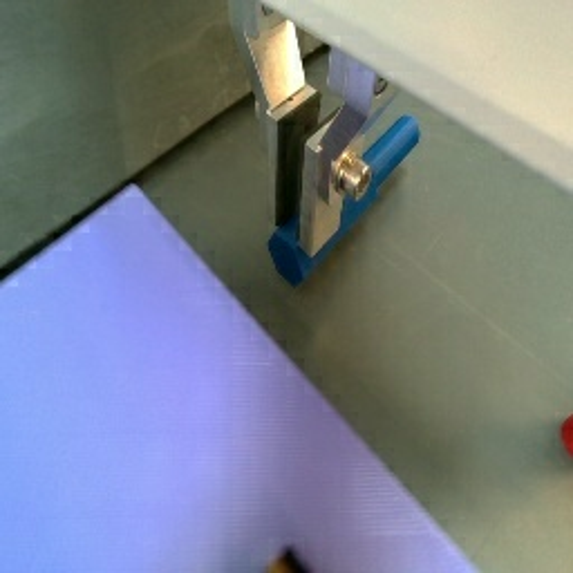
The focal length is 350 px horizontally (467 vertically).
i need the depth for the spot at pixel (83,536)
Report lengths in centimeters. Round it.

7

Can you tell how far the spot at pixel (251,162) is from the camera? Report lengths in centimeters. Round it.

22

The spot at pixel (527,468) and the spot at pixel (262,451): which of them is farther from the lens?

spot at pixel (527,468)

the depth at the spot at pixel (515,298)? Report lengths in centimeters. Round it.

16

Give me the depth of the spot at pixel (518,341). Report lengths in centimeters. Round it.

15

Say whether the spot at pixel (446,459) is located less than 6.4 centimetres from the camera that shot this.

No

how far apart the spot at pixel (527,468) and the spot at pixel (515,298)
Report lengths in centimeters. Round it.

6

Could you tell me how far apart the spot at pixel (446,459) and the spot at pixel (251,162) really are? Report lengths in centimeters. Round it.

16

